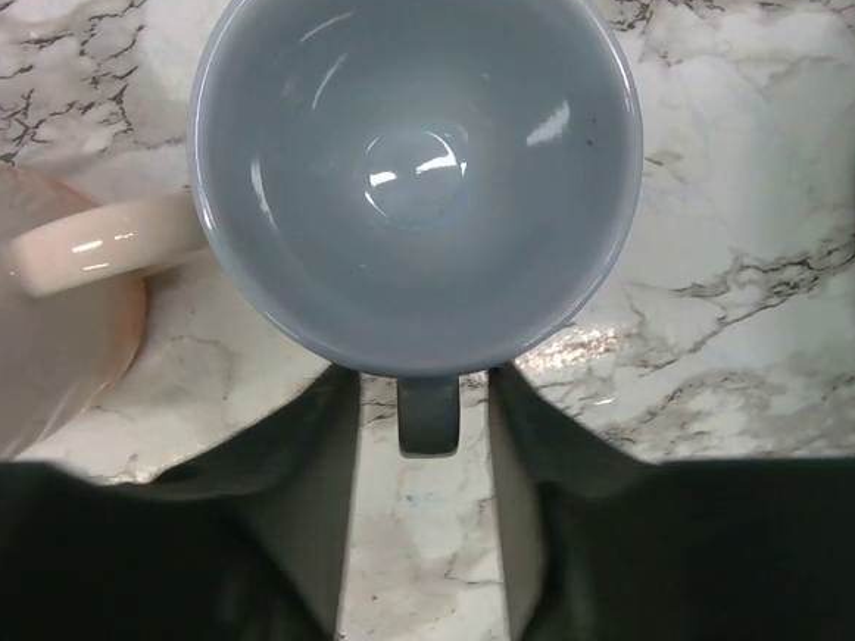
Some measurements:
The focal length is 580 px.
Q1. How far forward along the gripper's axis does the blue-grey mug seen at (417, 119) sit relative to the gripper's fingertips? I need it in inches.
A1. Roughly 1.5 inches.

